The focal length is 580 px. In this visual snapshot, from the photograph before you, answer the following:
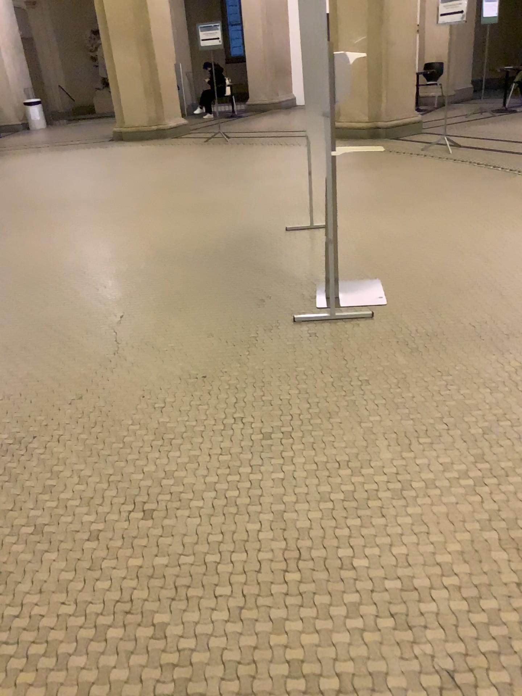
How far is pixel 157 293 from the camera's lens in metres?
3.71

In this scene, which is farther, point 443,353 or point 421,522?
point 443,353

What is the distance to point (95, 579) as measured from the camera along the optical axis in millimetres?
1688

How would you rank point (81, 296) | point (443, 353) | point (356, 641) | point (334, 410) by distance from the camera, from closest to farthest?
point (356, 641)
point (334, 410)
point (443, 353)
point (81, 296)

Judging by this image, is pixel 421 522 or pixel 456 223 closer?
pixel 421 522

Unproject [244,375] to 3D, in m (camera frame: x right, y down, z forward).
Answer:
(-0.07, 0.16, 2.68)

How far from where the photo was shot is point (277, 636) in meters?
1.48

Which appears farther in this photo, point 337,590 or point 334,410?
point 334,410

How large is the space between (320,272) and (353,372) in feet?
4.29

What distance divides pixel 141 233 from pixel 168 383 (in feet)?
8.57

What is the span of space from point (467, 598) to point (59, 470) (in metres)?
1.46

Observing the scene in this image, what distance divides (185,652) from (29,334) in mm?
2347

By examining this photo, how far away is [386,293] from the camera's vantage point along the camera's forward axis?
339 cm

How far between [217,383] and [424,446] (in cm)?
97

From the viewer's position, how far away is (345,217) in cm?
489

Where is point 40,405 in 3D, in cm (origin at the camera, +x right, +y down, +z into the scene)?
(-99, 29, 260)

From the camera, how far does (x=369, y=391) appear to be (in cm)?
246

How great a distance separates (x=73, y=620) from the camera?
61.8 inches

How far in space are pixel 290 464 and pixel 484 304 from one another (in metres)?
1.66

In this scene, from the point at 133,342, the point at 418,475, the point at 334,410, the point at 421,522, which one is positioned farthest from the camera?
the point at 133,342

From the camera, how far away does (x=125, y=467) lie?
213 cm

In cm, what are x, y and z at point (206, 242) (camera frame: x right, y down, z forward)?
(-42, -79, 460)

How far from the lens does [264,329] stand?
3107mm
